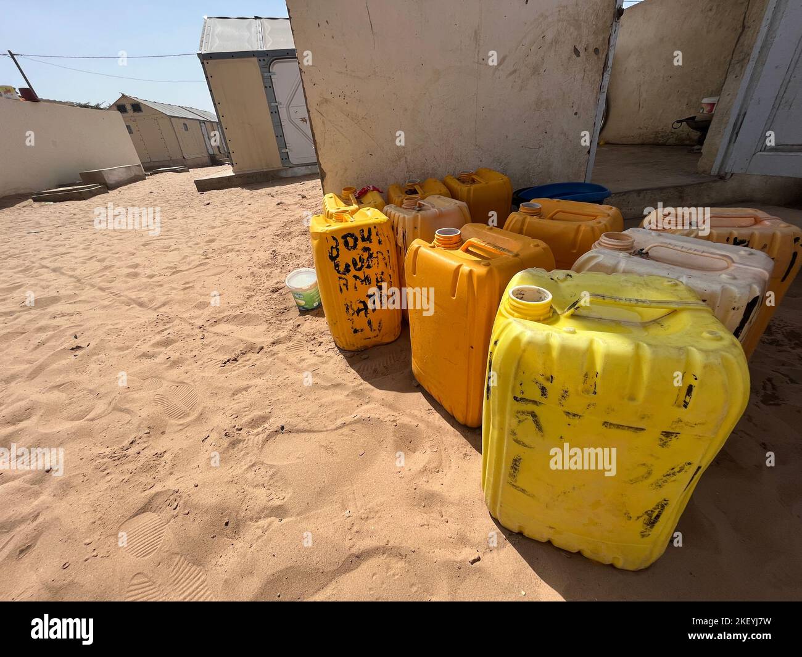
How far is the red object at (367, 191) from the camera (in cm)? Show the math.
Opposite edges: (354, 195), (382, 190)
True size ≈ 22.8 cm
Apparent size = √((382 − 354)² + (195 − 190)²) = 28 px
Focal length ≈ 340 px
Distance = focal length × true size / apparent size = 340 × 22.8 / 28 = 276.9 cm
